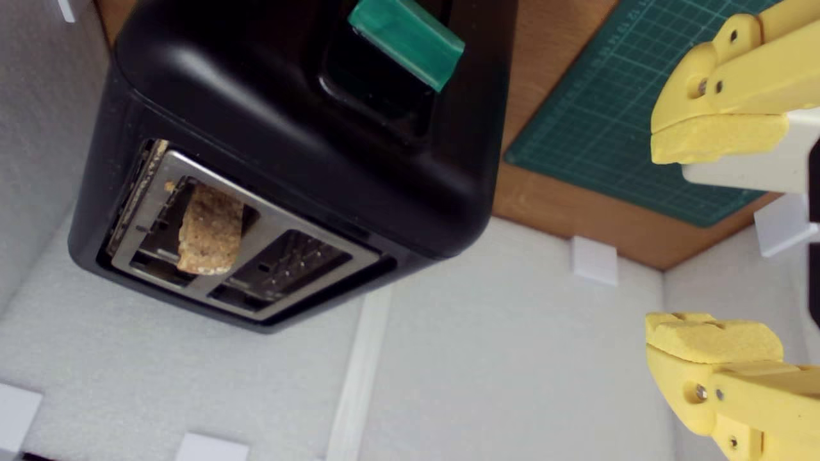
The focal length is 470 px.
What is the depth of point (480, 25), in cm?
35.0
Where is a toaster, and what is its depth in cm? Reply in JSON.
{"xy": [263, 109], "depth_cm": 23.7}
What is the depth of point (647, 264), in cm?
77.7
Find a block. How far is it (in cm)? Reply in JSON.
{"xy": [593, 253], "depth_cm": 75.7}
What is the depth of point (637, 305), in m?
0.748
